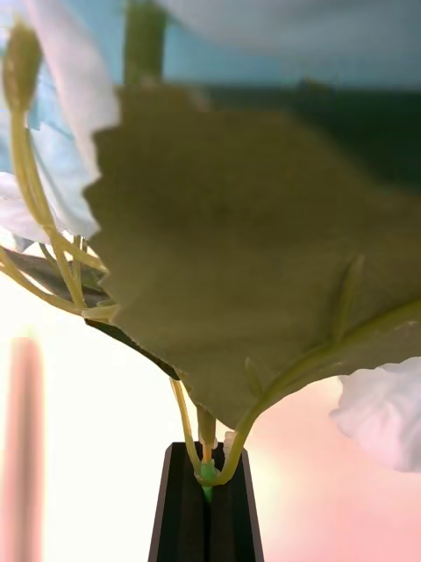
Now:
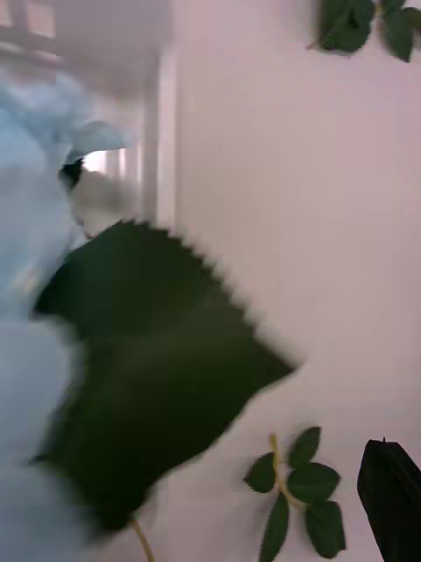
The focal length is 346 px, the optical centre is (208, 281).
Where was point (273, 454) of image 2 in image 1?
out of view
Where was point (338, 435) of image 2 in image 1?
out of view
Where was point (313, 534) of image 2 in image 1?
out of view
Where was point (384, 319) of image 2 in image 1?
out of view
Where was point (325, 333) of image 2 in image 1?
out of view
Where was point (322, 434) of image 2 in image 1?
out of view
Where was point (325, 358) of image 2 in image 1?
out of view
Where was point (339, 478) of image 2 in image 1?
out of view
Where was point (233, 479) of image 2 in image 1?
out of view
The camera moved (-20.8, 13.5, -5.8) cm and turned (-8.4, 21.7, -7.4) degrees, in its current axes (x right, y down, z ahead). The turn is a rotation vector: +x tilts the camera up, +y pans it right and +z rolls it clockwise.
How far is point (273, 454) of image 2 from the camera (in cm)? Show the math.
Same point in image 1: out of view, so can't triangulate
Depth ≈ 27.4 cm
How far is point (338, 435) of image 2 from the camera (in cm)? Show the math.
Same point in image 1: out of view, so can't triangulate
Depth ≈ 32.5 cm
